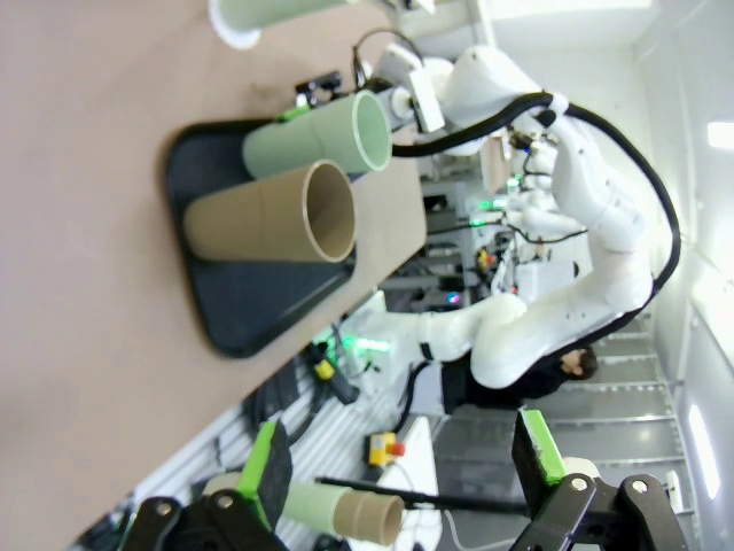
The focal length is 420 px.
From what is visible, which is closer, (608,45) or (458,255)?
(458,255)

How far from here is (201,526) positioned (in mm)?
83

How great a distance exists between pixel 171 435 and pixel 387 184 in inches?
25.09

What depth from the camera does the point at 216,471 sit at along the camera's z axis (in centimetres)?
58.8

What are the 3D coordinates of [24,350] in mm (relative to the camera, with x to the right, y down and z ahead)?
(-261, 53, 240)

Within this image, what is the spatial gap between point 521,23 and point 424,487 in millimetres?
4160

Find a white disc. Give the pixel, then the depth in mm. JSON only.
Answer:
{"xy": [240, 41], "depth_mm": 453}

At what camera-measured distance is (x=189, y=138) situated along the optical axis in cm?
39.2

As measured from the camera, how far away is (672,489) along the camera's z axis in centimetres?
46.2

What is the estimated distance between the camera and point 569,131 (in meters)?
0.50

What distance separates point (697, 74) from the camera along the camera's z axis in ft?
8.78

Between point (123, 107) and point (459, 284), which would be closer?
point (123, 107)

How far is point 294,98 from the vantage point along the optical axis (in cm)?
56.1

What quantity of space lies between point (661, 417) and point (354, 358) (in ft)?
12.92

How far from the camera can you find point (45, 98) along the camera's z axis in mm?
245

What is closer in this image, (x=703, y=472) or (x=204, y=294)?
(x=204, y=294)

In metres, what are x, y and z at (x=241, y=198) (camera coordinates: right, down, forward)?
(-0.108, -0.072, 0.348)

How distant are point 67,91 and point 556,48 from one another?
211.27 inches
